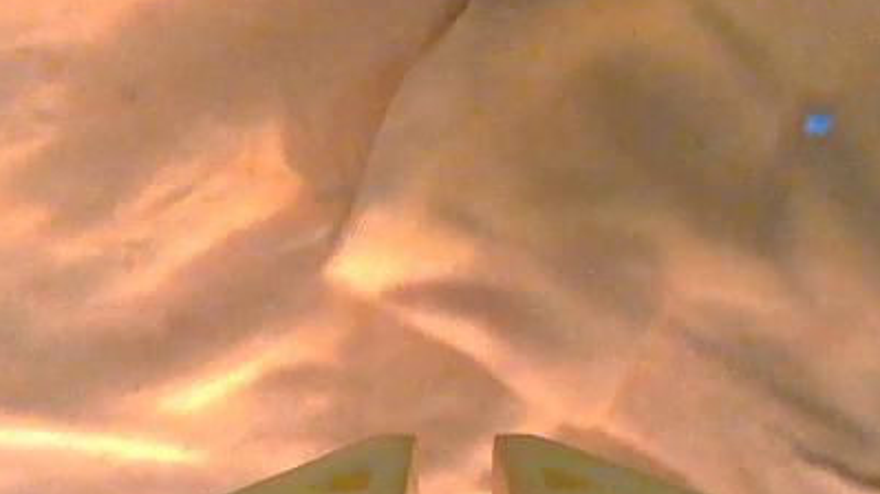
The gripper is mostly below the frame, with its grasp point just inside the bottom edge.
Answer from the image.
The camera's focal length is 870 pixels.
- How far do I need to slide sideways to line up with the cloth located at [290, 40], in centimetres?
- 2.6 cm to the left.
- Give the along-axis distance from the fingertip plane to the cloth located at [290, 40]. (in centimetres)
- 6.2 cm.
